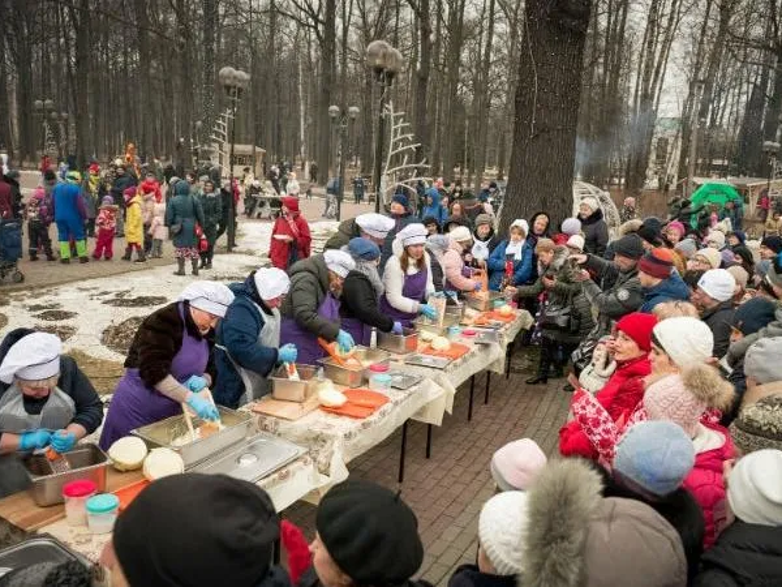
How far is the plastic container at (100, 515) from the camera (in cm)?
255.9
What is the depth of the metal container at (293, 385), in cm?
404.3
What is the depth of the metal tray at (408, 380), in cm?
462.5
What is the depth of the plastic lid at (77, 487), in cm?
264.6
